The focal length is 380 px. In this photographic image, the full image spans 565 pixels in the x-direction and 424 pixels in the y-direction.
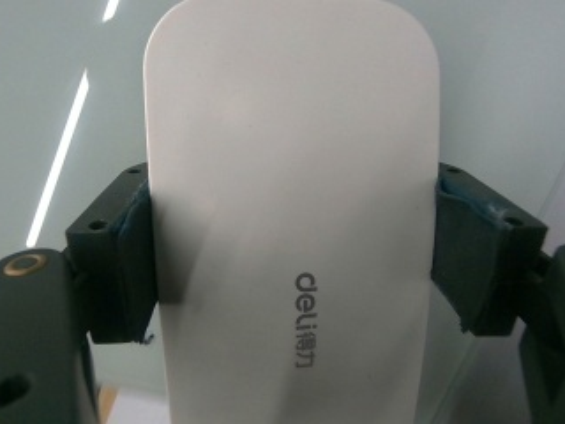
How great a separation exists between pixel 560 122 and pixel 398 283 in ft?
0.284

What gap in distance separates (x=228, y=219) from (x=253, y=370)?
35 millimetres

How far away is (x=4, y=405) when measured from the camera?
0.143 ft

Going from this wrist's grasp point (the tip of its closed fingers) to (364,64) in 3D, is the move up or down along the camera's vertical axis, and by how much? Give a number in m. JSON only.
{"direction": "up", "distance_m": 0.027}

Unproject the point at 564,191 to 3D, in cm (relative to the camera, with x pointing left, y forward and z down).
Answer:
(-9.3, 12.9, -0.7)

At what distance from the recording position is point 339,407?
9.7cm

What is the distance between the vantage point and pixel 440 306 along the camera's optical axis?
0.131m

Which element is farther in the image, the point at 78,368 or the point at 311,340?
the point at 311,340

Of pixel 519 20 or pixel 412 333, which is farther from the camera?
pixel 519 20

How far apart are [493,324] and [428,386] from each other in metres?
0.083

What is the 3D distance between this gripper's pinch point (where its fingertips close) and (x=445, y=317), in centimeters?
7.4

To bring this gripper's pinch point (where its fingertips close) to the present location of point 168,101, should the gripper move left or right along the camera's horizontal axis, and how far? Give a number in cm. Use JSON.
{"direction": "left", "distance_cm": 2.5}

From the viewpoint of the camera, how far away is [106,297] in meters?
0.069

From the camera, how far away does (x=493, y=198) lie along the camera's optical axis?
0.250 ft

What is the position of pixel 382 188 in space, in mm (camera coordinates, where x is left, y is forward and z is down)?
(-22, 85, -5)

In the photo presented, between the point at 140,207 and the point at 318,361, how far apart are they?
5.3 centimetres

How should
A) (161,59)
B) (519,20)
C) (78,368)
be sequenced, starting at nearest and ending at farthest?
(78,368)
(161,59)
(519,20)

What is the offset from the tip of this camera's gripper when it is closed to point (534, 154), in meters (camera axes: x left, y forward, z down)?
(-0.081, 0.020, -0.014)

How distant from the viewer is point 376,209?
0.085 metres

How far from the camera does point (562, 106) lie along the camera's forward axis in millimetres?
125

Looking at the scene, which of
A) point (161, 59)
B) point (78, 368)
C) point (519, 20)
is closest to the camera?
point (78, 368)

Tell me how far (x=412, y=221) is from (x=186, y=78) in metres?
0.058

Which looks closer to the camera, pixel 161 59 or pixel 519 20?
pixel 161 59

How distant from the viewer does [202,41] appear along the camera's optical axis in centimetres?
7.8

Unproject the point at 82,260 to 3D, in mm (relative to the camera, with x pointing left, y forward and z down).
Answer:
(36, 67, 9)

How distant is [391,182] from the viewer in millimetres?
85
